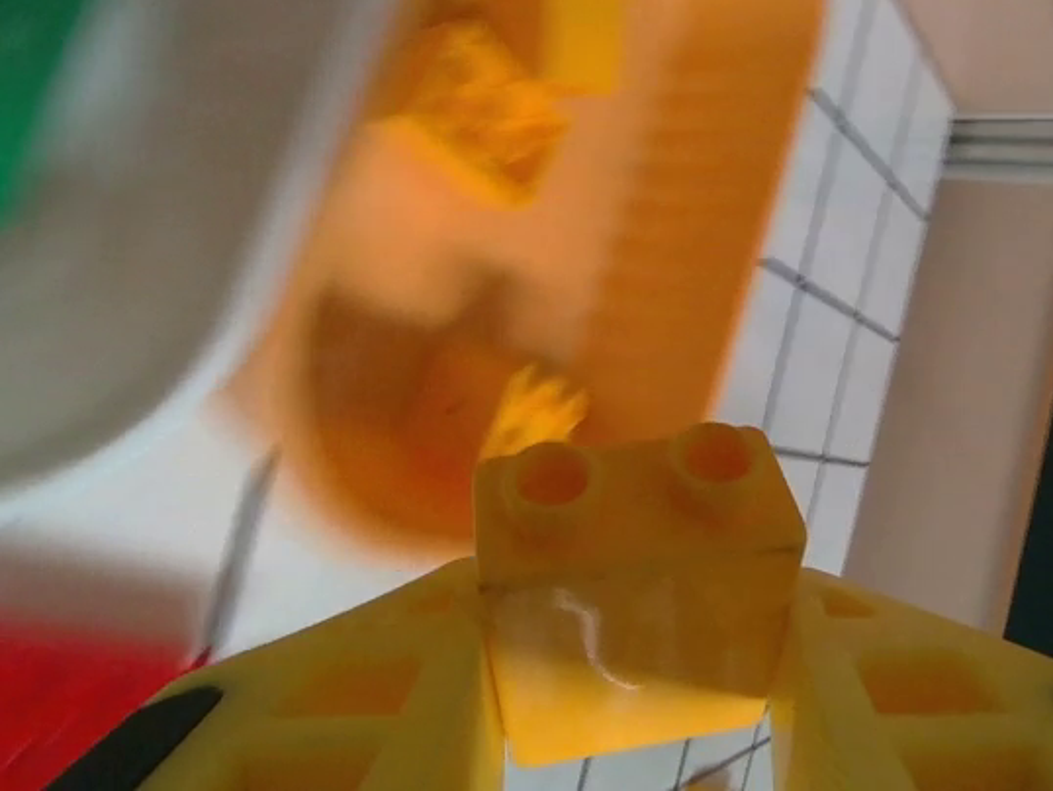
breadth of the yellow lego at x=637, y=564 ... 31 mm
the yellow lego at x=637, y=564 depth (from camera) ... 74 mm
